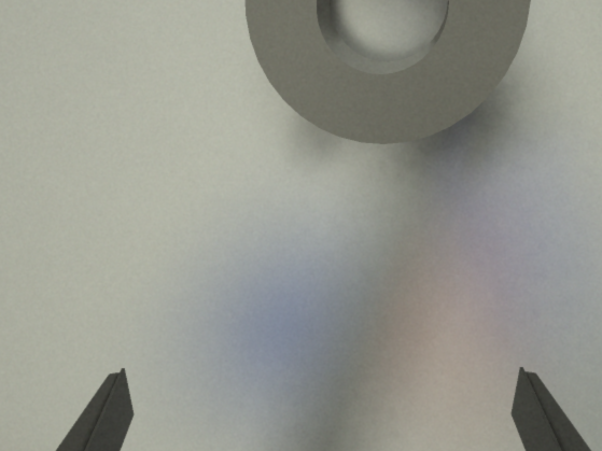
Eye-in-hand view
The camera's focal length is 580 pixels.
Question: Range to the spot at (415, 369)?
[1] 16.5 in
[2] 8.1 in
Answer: 2

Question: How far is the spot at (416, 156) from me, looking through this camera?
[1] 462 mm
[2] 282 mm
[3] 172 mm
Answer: 3

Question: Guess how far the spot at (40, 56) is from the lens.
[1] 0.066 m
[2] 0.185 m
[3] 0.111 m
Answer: 2

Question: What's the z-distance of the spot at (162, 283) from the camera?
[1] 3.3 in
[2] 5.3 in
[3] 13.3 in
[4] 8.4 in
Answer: 4

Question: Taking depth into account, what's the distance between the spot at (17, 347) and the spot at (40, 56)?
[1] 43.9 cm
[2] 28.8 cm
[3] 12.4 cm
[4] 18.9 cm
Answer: 3

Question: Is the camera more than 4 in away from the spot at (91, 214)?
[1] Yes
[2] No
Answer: 1

